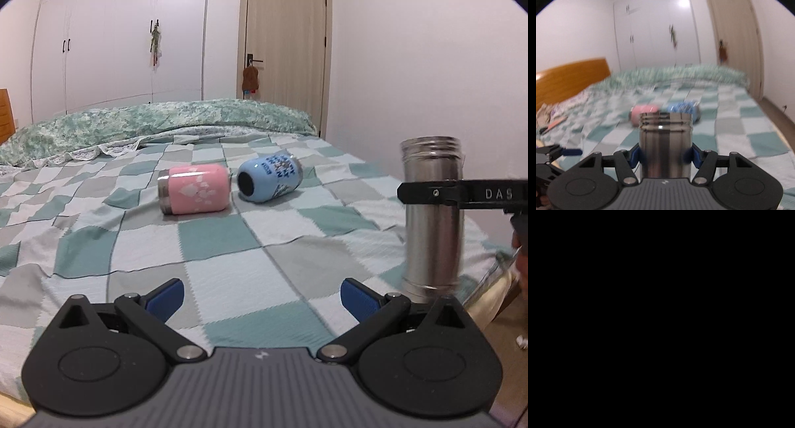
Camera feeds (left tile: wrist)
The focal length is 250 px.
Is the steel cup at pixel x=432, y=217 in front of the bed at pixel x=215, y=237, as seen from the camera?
Yes.
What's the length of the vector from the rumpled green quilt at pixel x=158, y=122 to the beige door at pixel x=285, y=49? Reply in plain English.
roughly 168.0 cm
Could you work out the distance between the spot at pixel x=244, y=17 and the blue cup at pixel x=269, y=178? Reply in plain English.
~211.3 cm
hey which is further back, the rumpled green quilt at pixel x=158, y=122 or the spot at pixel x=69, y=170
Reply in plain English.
The rumpled green quilt at pixel x=158, y=122 is farther.
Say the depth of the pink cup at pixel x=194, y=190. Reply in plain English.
The camera is 37.8 cm from the pink cup at pixel x=194, y=190.
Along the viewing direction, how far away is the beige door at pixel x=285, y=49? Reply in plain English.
Maybe 189.1 cm.
